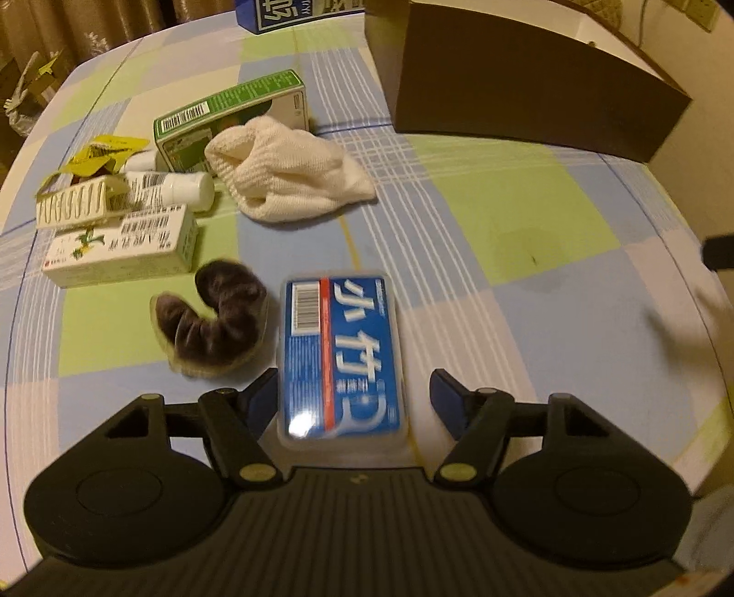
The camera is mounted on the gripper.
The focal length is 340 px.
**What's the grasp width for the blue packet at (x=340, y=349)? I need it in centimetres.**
5.2 cm

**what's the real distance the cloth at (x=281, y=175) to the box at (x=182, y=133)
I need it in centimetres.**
8.6 cm

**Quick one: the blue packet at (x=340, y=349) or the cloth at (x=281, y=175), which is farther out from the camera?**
the cloth

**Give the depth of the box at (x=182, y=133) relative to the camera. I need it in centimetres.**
19.8 cm

